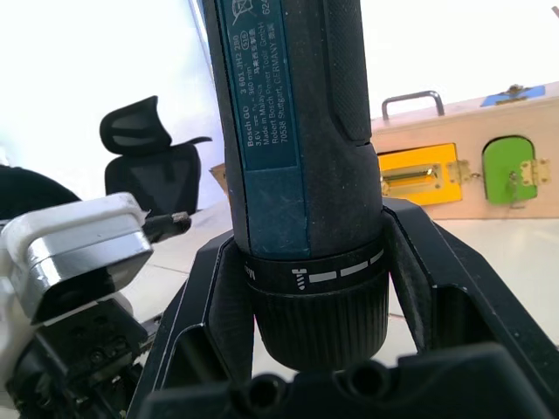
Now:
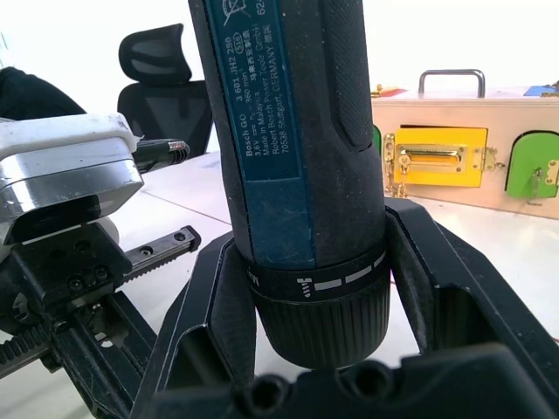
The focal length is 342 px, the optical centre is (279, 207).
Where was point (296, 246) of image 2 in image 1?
moved
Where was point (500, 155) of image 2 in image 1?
[473, 166]
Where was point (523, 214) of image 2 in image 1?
[510, 218]
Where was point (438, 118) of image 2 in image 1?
[406, 141]
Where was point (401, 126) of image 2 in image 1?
hidden
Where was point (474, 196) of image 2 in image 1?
[459, 210]
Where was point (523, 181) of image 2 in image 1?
[501, 186]
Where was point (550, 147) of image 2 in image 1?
[518, 150]
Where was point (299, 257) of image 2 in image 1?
moved
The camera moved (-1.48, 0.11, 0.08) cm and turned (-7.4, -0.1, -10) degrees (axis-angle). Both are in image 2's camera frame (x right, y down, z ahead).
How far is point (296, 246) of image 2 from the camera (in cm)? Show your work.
In image 1: it moved, so can't triangulate
Estimated depth: about 7.2 cm
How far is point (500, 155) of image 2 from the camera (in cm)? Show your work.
In image 1: (473, 166)
Lens distortion: small
Corrected for the turn = (473, 166) rotated by (7.4, 0.1, 10) degrees = (485, 156)
Parallax in x = 485 - 500 = -15 px
Pixels from centre = 485 - 279 = 206 px
Depth = (focal length * move right - pixels from centre * move ahead) / parallax = (342 * (-1.48) - 206 * 0.08) / (-15) = (-506.16 - 16.48) / (-15) = -522.64 / (-15) = 34.8 cm
